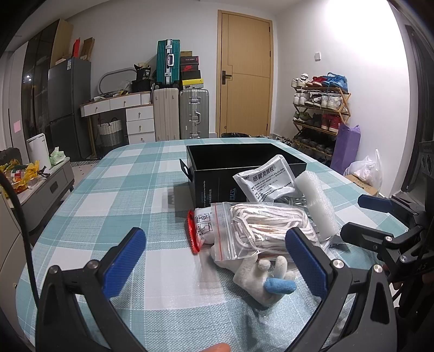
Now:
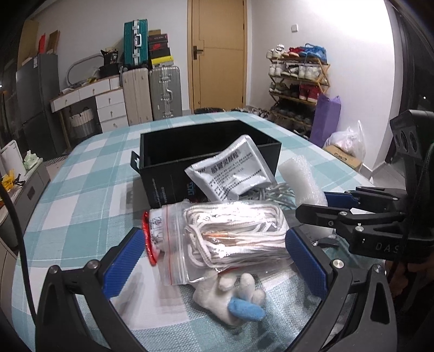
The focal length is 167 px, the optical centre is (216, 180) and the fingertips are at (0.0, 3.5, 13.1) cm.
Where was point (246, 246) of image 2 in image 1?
[281, 234]
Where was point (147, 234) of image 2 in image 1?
[191, 227]
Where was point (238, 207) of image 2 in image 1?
[273, 208]
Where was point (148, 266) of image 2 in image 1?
[190, 254]
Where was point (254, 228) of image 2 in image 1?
[286, 224]
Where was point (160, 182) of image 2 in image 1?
[209, 185]
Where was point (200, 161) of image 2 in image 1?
[245, 171]
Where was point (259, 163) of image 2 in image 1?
[289, 177]
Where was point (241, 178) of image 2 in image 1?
[275, 188]
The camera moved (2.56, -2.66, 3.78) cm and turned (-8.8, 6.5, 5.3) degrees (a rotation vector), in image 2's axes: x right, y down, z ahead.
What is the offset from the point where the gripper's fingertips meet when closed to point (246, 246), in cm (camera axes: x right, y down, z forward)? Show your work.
Match in image 1: (281, 234)
Lens distortion: small
With the camera's turn undone = (281, 234) rotated by (8.8, -6.5, -5.3) degrees = (261, 201)
Parallax in y = 201 - 246 = -45 px
Pixels from centre = 201 - 180 = 21 px
Depth = (focal length * move down - pixels from centre * move ahead) / parallax = (167 * (-2.66) - 21 * 3.78) / (-45) = (-444.22 - 79.38) / (-45) = -523.6 / (-45) = 11.6 cm
Right of the camera: about 2.2 cm
Down from the camera: about 4.9 cm
From the fingertips = (right, down, depth) - fingertips = (2.2, 4.9, 11.6) - (0.0, 3.5, 13.1) = (2.2, 1.4, -1.5) cm
Would the fingertips close on that exact spot? maybe
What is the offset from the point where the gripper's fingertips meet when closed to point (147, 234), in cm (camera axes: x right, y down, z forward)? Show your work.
Match in image 1: (191, 227)
Lens distortion: too large to triangulate
Estimated depth: about 16.4 cm
Right of the camera: about -7.5 cm
Down from the camera: about 5.9 cm
From the fingertips = (right, down, depth) - fingertips = (-7.5, 5.9, 16.4) - (0.0, 3.5, 13.1) = (-7.5, 2.4, 3.3) cm
Would the fingertips close on that exact spot? no
